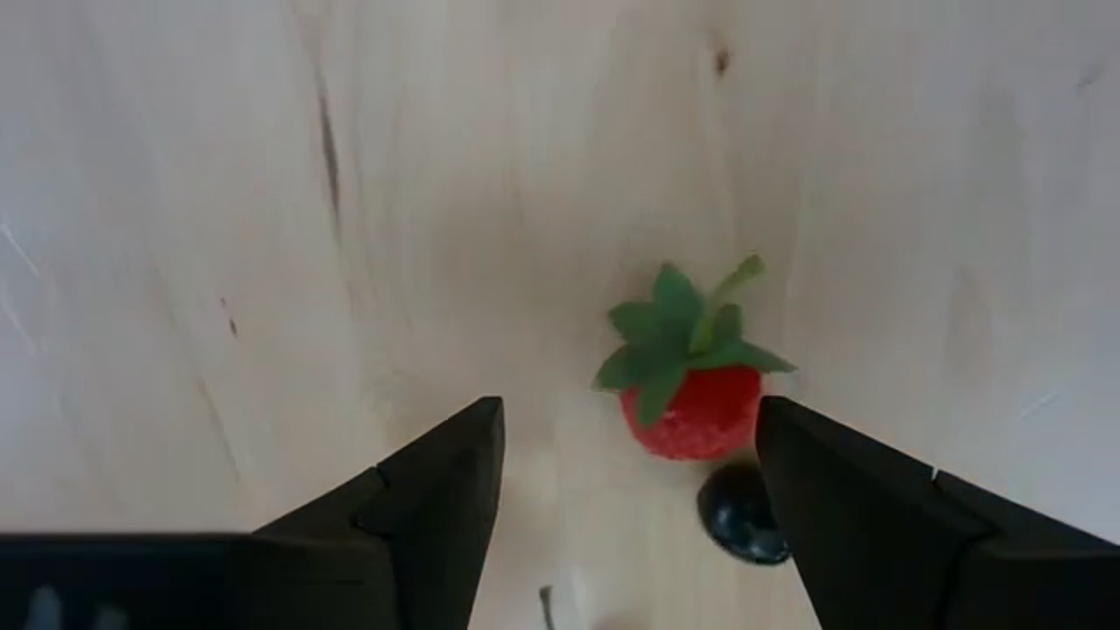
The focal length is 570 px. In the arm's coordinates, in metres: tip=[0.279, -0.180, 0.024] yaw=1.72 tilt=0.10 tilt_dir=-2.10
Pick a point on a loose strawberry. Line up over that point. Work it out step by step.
Loose strawberry: at (695, 394)
Spot straight below the gripper: (617, 373)
Gap right in the image ≈ 0.017 m
Gap up in the image ≈ -0.001 m
Image right, in the arm's axes = (cos(yaw), sin(yaw)) = (cos(1.72), sin(1.72)) = (-0.149, 0.989)
Image up, in the arm's axes = (-sin(yaw), cos(yaw)) = (-0.989, -0.149)
Move = gap right × image right + gap up × image up = 0.017 × (-0.149, 0.989) + (-0.001) × (-0.989, -0.149) = (-0.002, 0.017) m
Goal = tip + move = (0.279, -0.180) + (-0.002, 0.017) = (0.277, -0.163) m
Distance to move = √((-0.002)² + 0.017²) = 0.017 m
Already lined up (within 0.02 m)? 0.017 < 0.02, so yes
